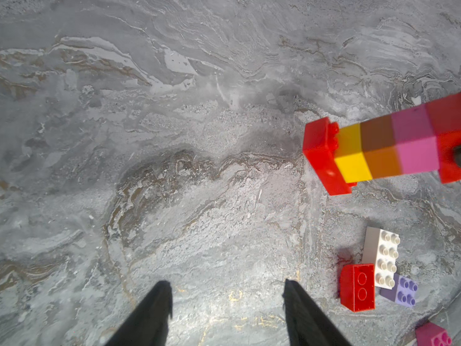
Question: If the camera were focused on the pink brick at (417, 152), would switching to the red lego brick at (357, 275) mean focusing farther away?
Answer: Yes

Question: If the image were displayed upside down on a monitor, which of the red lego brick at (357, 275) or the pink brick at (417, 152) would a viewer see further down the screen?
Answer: The pink brick

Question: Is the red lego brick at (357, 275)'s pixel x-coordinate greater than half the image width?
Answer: Yes

